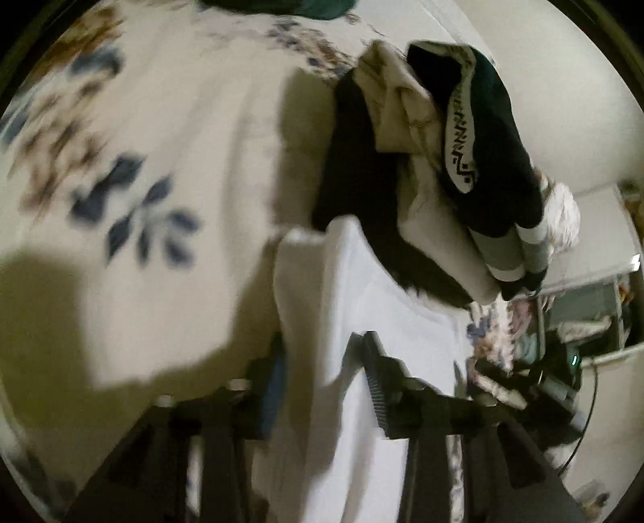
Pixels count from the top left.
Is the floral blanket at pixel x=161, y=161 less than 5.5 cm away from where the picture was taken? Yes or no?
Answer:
No.
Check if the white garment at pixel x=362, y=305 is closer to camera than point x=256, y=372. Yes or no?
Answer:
No.
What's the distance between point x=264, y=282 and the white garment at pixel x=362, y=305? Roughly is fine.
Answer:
6 cm.
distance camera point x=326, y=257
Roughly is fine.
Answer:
12 cm.
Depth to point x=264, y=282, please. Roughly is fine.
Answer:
14 cm.
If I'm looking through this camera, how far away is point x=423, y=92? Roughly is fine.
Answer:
12 cm.
